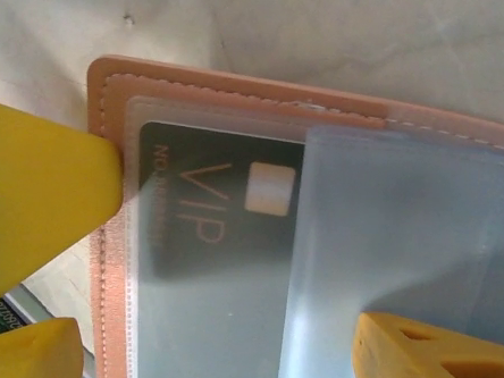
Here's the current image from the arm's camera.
the dark VIP card at x=192, y=227 vert. offset from the gripper's centerline, wrist cam (cm; count up as positive): +2
